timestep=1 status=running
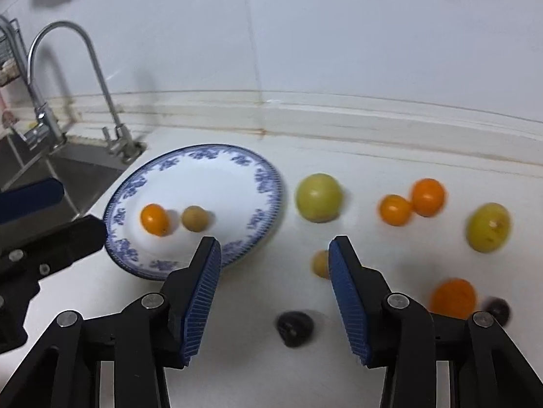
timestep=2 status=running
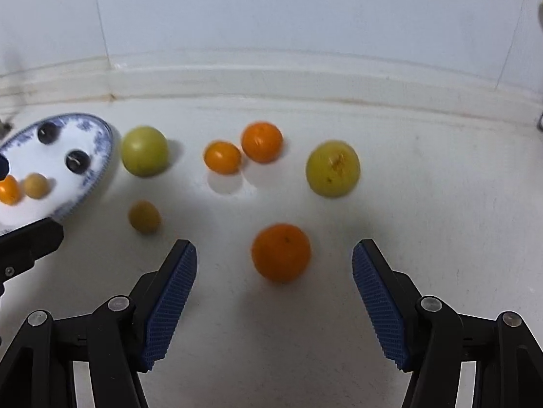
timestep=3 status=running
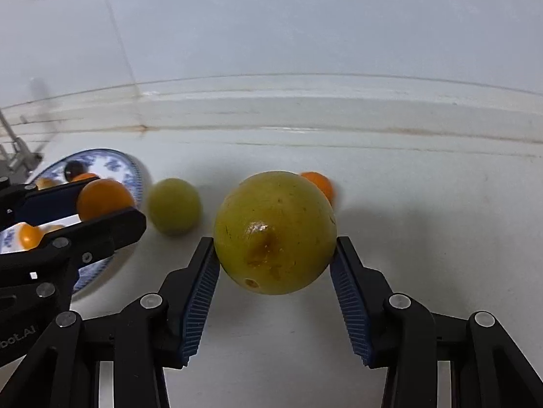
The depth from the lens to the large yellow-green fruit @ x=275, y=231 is 92 millimeters.
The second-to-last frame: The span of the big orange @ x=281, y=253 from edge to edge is 42 millimeters.
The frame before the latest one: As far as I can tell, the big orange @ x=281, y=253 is 189 millimeters from the camera.
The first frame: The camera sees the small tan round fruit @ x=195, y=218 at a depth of 298 millimeters.
